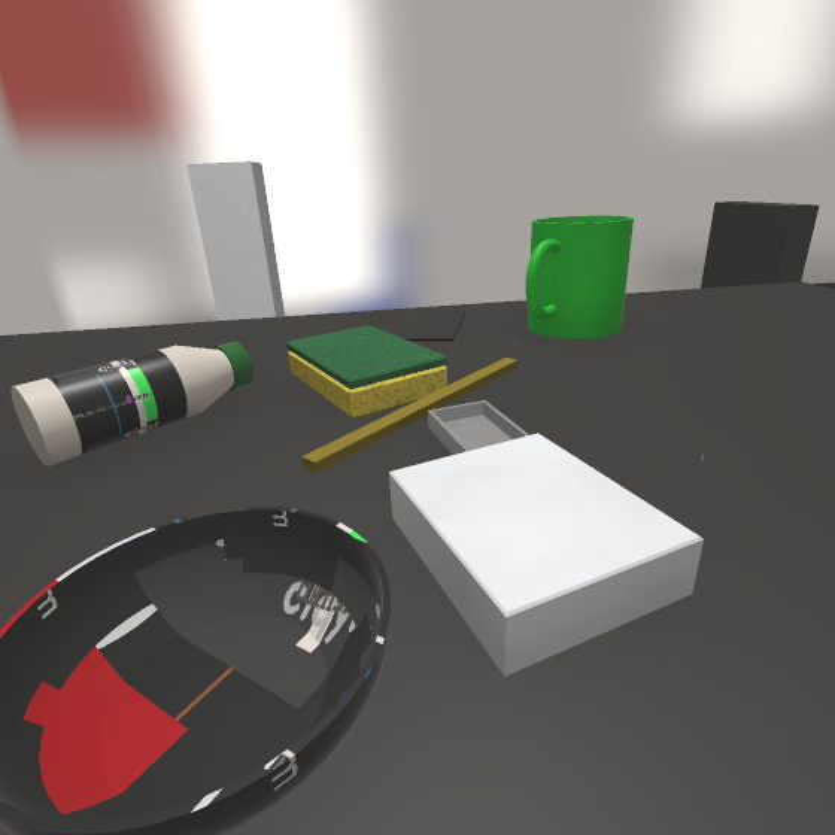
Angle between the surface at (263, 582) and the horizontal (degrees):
42
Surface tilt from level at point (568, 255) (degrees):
90
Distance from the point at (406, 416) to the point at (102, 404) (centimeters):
16.0
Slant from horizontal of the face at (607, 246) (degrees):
90
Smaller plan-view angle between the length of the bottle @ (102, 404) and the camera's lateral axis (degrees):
48
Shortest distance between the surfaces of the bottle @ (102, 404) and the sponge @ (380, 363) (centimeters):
3.5
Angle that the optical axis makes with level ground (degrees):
24
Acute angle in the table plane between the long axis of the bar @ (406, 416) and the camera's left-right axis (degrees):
49
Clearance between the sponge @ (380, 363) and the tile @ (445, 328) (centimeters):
4.2
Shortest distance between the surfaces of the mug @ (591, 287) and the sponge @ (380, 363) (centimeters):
11.0
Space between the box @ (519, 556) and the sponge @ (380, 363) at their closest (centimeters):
10.6
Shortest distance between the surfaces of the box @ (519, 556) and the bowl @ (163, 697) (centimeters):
2.6
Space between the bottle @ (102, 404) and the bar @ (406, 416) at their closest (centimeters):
9.5
